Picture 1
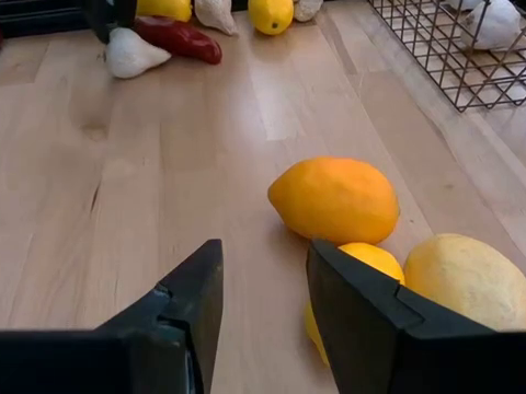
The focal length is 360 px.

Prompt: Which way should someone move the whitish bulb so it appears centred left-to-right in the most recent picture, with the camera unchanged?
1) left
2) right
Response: 2) right

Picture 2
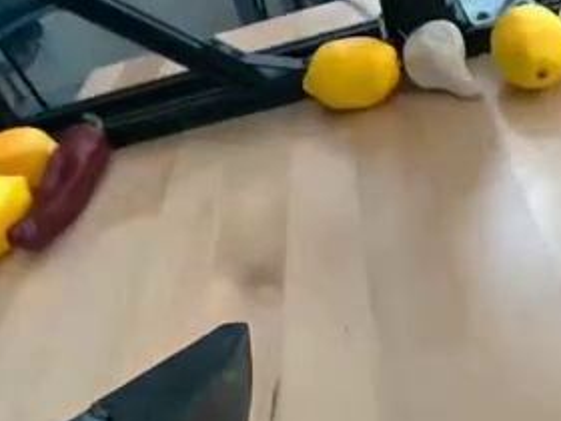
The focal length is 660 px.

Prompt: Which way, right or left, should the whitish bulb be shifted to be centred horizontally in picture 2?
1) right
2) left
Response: 2) left

